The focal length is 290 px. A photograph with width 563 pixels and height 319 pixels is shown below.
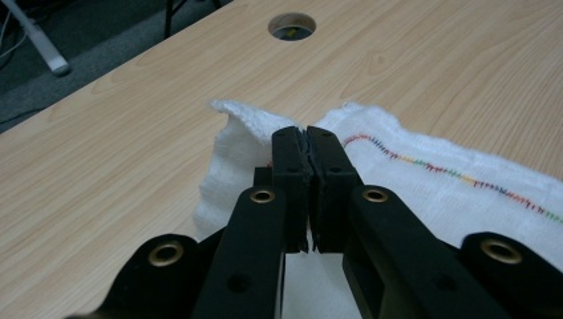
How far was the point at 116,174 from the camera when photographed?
0.212m

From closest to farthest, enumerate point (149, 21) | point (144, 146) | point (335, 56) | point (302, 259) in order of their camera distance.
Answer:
point (302, 259), point (144, 146), point (335, 56), point (149, 21)

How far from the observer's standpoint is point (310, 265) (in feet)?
0.562

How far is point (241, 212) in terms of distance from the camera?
70 mm

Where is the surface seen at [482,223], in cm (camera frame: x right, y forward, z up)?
(12.7, 18.0, -4.0)

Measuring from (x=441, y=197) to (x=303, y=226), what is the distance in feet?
0.475

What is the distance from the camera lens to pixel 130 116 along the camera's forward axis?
24.2cm

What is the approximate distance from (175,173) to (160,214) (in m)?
0.032

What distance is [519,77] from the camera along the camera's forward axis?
24.7 cm

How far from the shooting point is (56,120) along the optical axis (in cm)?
24.3

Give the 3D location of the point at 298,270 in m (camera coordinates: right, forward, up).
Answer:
(0.010, 0.170, -0.065)

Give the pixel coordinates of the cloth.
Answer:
[246,133]

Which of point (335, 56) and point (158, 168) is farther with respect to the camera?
point (335, 56)

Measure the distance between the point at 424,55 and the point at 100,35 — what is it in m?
1.628

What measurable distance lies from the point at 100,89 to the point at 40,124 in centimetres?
5.5

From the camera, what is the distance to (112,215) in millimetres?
194

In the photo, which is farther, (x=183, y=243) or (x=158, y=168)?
(x=158, y=168)

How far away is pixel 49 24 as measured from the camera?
4.853ft
